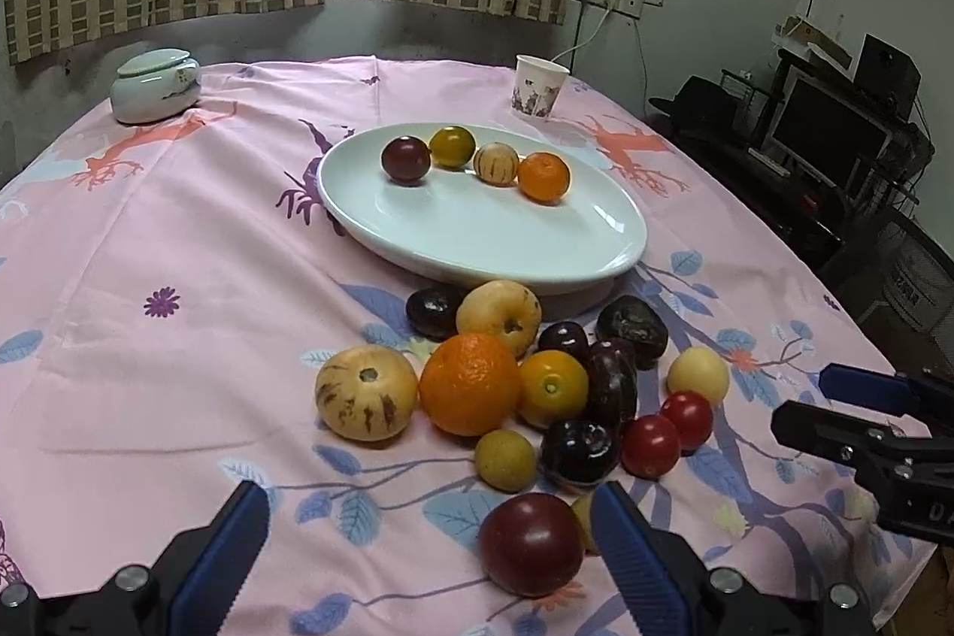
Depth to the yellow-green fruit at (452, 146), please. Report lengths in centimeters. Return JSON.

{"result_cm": 37.8}

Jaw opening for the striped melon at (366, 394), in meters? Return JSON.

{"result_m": 0.045}

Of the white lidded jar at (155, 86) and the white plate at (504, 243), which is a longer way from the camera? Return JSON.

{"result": "white lidded jar"}

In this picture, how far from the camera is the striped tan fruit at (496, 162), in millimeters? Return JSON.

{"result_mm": 366}

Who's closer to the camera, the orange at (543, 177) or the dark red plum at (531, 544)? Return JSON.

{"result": "dark red plum"}

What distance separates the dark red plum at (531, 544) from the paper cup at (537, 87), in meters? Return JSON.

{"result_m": 0.562}

